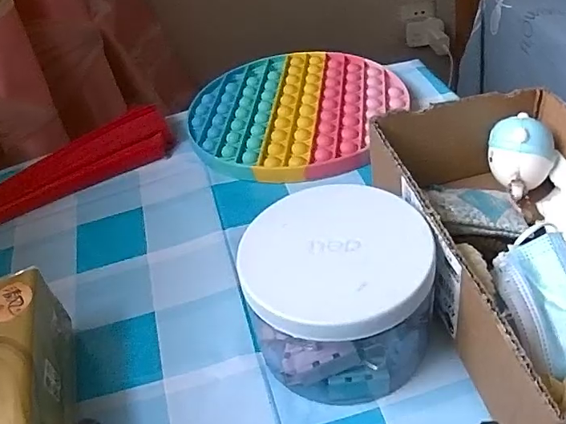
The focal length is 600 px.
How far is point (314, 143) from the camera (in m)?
0.461
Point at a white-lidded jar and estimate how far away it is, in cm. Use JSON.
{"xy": [336, 258], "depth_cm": 28.6}
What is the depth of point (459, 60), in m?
1.197
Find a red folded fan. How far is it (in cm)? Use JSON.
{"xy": [33, 190], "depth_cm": 46.9}
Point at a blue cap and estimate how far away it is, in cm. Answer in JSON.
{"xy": [517, 146], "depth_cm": 35.2}
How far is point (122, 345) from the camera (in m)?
0.360
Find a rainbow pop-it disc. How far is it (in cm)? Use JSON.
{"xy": [297, 113], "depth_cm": 49.4}
